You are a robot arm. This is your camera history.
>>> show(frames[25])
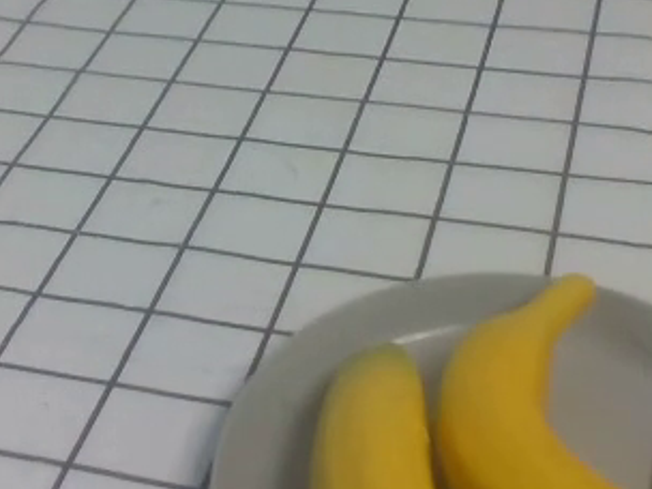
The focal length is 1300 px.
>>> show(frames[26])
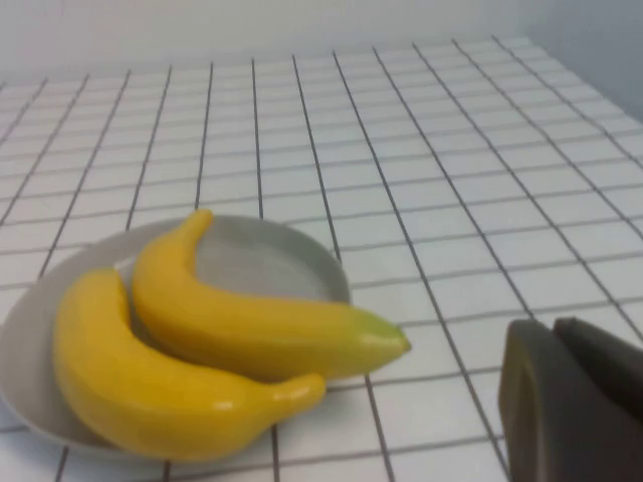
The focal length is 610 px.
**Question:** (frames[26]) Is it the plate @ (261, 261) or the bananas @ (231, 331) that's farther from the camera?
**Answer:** Probably the plate.

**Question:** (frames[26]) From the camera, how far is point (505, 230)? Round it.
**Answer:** Roughly 42 cm.

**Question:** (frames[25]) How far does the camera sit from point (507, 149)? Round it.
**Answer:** Estimated at 60 cm.

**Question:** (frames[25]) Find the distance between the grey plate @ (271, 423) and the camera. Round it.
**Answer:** That's 46 cm.

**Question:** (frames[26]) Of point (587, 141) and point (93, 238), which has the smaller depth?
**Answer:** Going with point (93, 238).

